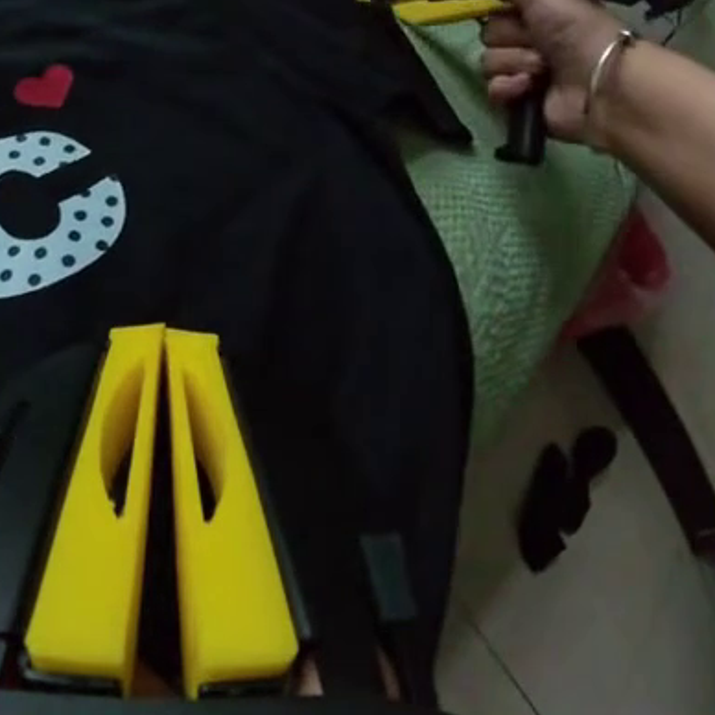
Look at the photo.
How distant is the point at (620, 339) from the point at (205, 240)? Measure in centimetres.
145.1
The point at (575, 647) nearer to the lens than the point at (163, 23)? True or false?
false
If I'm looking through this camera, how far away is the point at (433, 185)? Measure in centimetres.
36.2
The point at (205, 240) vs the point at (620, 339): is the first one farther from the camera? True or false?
false
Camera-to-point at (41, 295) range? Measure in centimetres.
20.1
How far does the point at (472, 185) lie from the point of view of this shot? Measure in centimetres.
38.7
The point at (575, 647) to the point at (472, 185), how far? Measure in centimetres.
122.8
